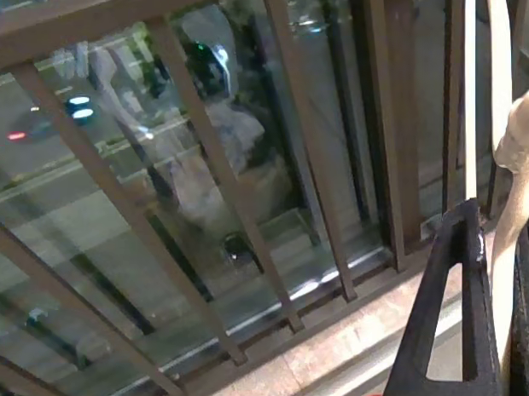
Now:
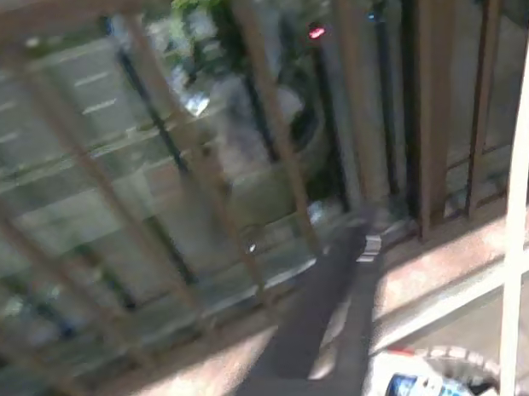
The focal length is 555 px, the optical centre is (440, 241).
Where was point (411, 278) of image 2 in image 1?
[389, 308]
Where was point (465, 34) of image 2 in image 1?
[428, 47]
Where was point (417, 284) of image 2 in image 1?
[396, 314]
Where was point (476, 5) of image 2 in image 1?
[438, 15]
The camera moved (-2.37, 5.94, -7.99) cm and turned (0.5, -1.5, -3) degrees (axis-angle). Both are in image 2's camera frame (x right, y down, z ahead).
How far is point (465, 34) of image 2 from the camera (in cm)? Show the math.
Same point in image 1: (428, 47)
Lens distortion: small
With the camera's turn undone = (428, 47) rotated by (-0.5, 1.5, 3) degrees = (453, 52)
Shift in y = 52 - 34 = 18 px
Pixels from centre = 52 - 241 = -189 px
Depth = (focal length * move down - pixels from centre * move ahead) / shift = (555 * 5.94 - (-189) * (-7.99)) / 18 = (3296.7 - 1510.11) / 18 = 1786.59 / 18 = 99.3 cm
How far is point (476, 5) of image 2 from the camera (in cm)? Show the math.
Same point in image 1: (438, 15)
Lens distortion: small
With the camera's turn undone = (438, 15) rotated by (-0.5, 1.5, 3) degrees = (464, 21)
Shift in y = 21 - 5 = 16 px
Pixels from centre = 21 - 241 = -220 px
Depth = (focal length * move down - pixels from centre * move ahead) / shift = (555 * 5.94 - (-220) * (-7.99)) / 16 = (3296.7 - 1757.8) / 16 = 1538.9 / 16 = 96.2 cm
